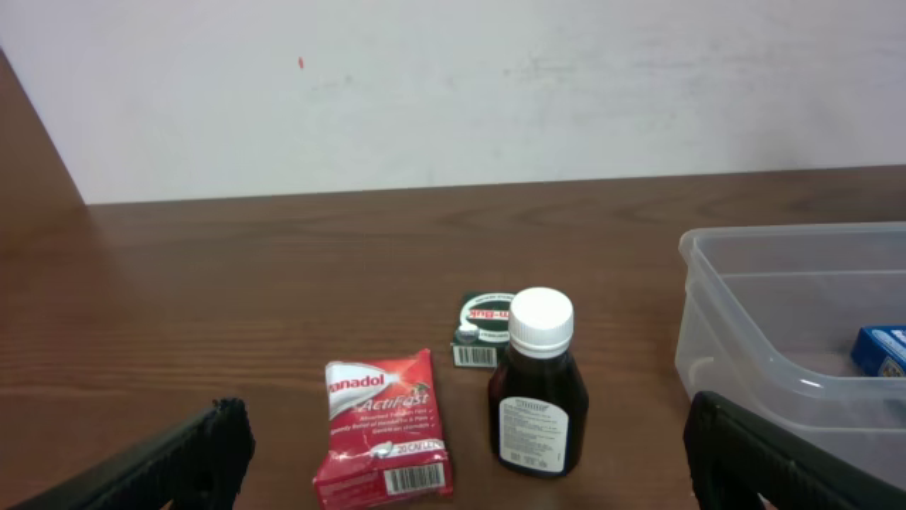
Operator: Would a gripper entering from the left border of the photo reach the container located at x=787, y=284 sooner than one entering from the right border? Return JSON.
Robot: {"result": "no"}
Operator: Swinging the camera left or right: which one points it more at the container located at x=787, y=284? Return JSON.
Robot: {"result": "right"}
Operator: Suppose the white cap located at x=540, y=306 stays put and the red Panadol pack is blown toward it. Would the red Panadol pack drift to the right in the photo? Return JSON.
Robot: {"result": "yes"}
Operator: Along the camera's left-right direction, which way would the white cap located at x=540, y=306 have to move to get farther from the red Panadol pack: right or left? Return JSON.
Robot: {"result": "right"}
